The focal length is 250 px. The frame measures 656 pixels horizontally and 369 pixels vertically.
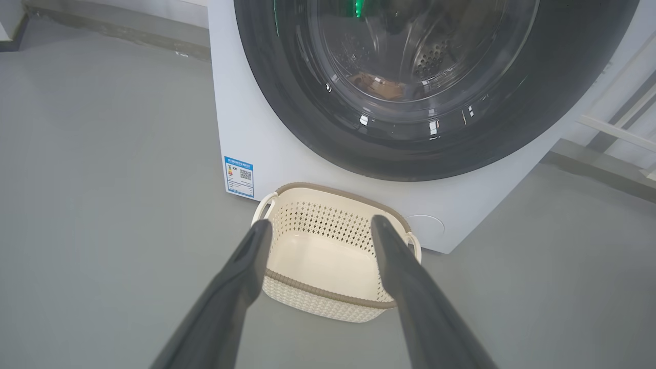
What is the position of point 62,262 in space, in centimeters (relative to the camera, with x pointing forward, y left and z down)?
(42.1, 47.6, 15.1)

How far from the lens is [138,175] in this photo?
1.979 ft

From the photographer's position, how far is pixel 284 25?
0.337 meters

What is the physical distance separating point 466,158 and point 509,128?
0.069 metres

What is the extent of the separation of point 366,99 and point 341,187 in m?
0.187

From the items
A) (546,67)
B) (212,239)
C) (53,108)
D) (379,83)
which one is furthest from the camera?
(53,108)

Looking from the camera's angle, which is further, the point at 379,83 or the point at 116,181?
the point at 116,181

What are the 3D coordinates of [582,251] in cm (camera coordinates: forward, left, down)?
(74.4, -79.2, 23.0)

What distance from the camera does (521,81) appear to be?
12.71 inches

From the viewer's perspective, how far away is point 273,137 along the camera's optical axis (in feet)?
1.550

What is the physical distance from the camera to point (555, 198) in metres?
0.955

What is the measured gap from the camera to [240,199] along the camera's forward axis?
61.7 centimetres

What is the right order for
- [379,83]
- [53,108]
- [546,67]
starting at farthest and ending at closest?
[53,108] → [379,83] → [546,67]

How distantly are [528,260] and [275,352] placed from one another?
689 mm

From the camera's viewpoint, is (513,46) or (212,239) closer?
(513,46)

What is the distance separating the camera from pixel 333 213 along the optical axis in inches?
21.43

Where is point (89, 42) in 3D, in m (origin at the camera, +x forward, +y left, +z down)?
(0.992, 1.005, -0.570)

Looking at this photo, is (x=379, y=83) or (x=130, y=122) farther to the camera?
(x=130, y=122)

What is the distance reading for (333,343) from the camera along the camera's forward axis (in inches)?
16.66

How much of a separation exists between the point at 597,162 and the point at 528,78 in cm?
139.4

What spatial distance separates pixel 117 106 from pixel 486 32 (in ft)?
3.186

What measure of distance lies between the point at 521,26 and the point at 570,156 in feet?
4.220

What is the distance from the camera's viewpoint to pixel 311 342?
0.418 metres
